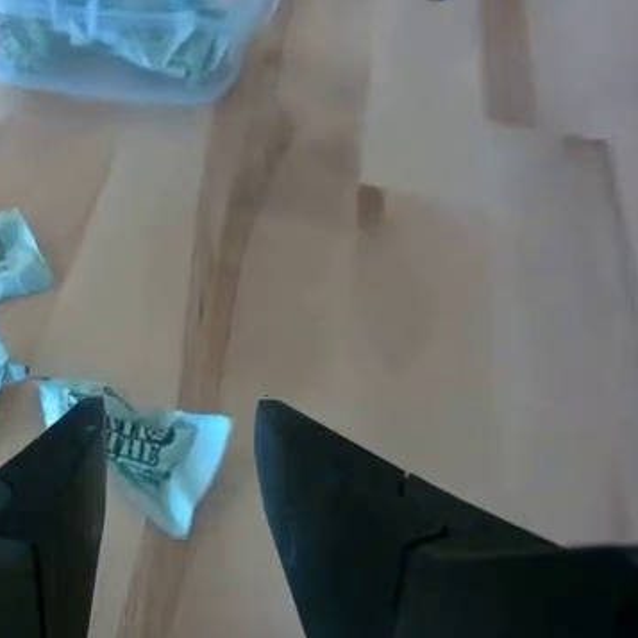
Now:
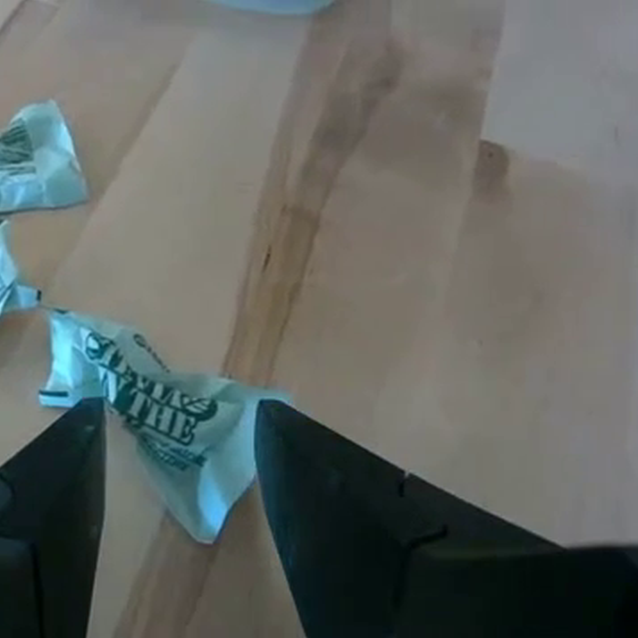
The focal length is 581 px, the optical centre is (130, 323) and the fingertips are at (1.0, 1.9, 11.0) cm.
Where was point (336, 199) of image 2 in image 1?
[252, 250]
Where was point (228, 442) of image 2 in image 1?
[188, 458]
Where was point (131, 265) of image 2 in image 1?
[95, 332]
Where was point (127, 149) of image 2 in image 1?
[81, 238]
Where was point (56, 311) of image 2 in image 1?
[41, 379]
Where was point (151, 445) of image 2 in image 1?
[128, 470]
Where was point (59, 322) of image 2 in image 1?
[45, 387]
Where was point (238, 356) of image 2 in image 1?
[188, 392]
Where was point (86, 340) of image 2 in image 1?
[67, 398]
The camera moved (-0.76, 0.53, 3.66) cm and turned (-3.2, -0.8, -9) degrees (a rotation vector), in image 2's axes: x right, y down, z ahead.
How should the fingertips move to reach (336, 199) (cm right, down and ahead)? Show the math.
Match in image 1: (252, 250)
Lens distortion: small
Without the rotation = (252, 250) rotated by (3.2, 0.8, 9) degrees = (274, 238)
Disparity in x = 274 - 336 = -62 px
Pixels from centre = 274 - 130 = 144 px
Depth = (focal length * move right - pixels from centre * move ahead) / disparity = (581 * (-0.76) - 144 * 3.66) / (-62) = (-441.56 - 527.04) / (-62) = -968.6 / (-62) = 15.6 cm
Right of the camera = (x - centre x) * depth / focal length = (336 - 130) * 15.6 / 581 = 5.5 cm
Down from the camera = (y - centre y) * depth / focal length = (199 - 323) * 15.6 / 581 = -3.3 cm
From the fingertips = (right, down, depth) - fingertips = (5.5, -3.3, 15.6) - (1.0, 1.9, 11.0) = (4.5, -5.2, 4.6) cm
Between the fingers? no
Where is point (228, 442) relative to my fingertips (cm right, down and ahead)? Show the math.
Match in image 1: (188, 458)
Lens distortion: small
Without the rotation = (188, 458) rotated by (3.2, 0.8, 9) degrees = (176, 432)
Disparity in x = 176 - 228 = -52 px
Pixels from centre = 176 - 130 = 46 px
Depth = (focal length * move right - pixels from centre * move ahead) / disparity = (581 * (-0.76) - 46 * 3.66) / (-52) = (-441.56 - 168.36) / (-52) = -609.92 / (-52) = 11.7 cm
Right of the camera = (x - centre x) * depth / focal length = (228 - 130) * 11.7 / 581 = 2.0 cm
Down from the camera = (y - centre y) * depth / focal length = (442 - 323) * 11.7 / 581 = 2.4 cm
From the fingertips = (right, down, depth) - fingertips = (2.0, 2.4, 11.7) - (1.0, 1.9, 11.0) = (1.0, 0.5, 0.7) cm
Between the fingers? maybe
